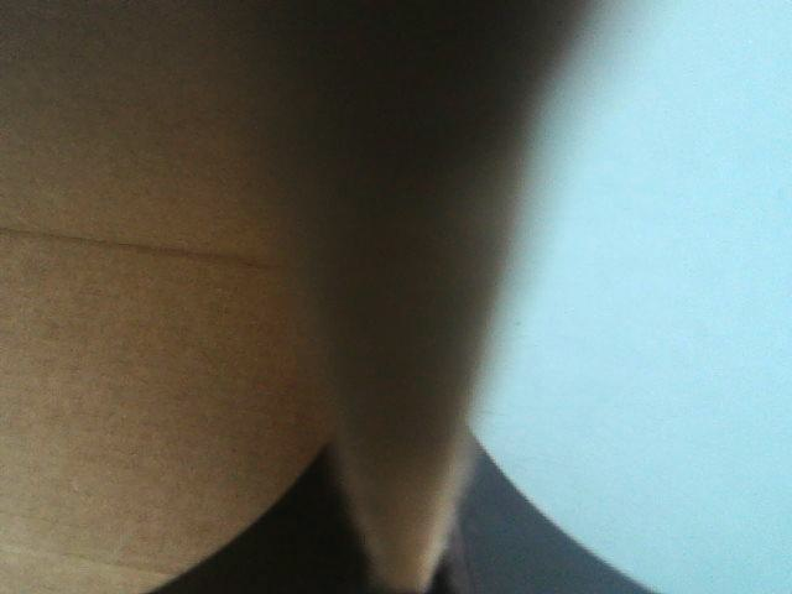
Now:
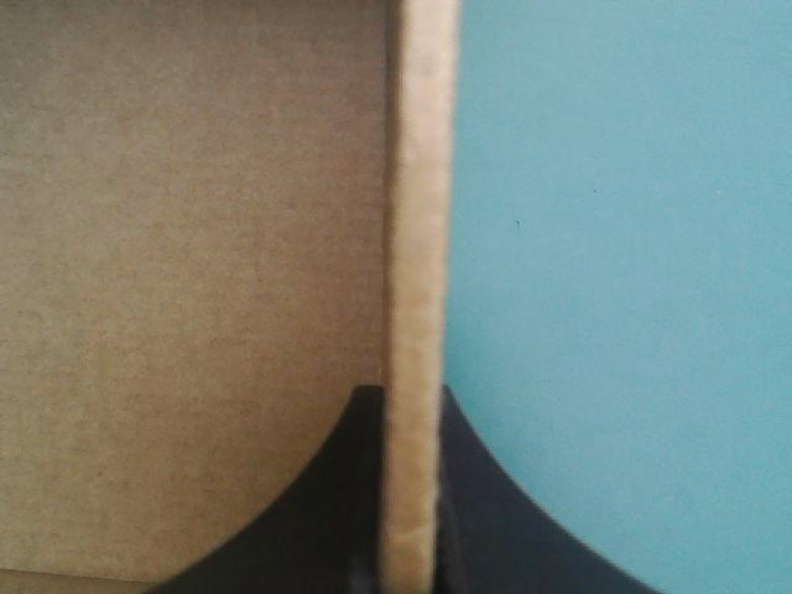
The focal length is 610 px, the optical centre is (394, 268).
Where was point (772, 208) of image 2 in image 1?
out of view
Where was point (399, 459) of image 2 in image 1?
moved
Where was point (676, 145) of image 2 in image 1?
out of view
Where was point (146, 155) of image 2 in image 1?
out of view
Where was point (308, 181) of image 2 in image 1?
out of view
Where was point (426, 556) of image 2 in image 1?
moved
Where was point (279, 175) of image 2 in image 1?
out of view
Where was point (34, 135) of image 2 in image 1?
out of view
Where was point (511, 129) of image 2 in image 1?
out of view
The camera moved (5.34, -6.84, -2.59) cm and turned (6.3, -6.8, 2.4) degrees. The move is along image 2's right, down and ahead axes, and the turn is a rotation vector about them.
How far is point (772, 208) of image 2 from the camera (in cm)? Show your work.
Match in image 1: out of view, so can't triangulate
Depth ≈ 38.9 cm
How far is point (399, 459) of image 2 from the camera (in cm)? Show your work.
Match in image 1: it moved, so can't triangulate
Depth ≈ 7.1 cm
